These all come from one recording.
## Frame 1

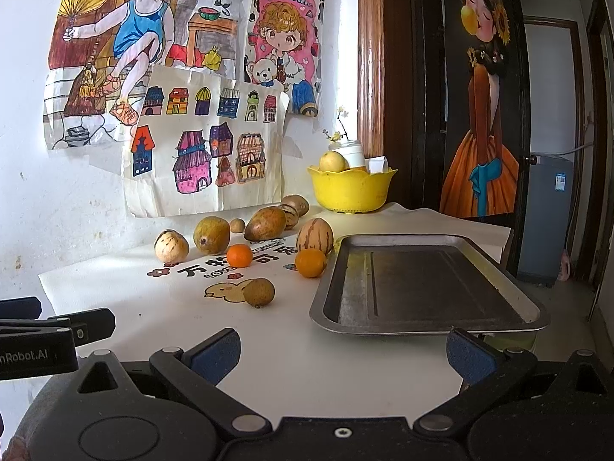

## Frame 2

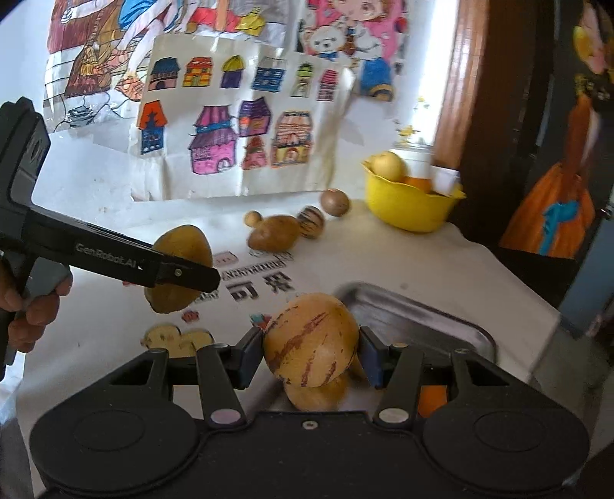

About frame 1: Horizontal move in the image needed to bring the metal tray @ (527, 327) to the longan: left.
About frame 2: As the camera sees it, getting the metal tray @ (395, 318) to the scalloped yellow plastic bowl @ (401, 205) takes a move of 60 millimeters to the right, 166 millimeters up and 154 millimeters forward.
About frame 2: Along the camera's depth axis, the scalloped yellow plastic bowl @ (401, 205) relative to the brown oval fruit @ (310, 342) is farther.
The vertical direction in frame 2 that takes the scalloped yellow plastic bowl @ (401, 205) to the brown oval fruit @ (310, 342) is down.
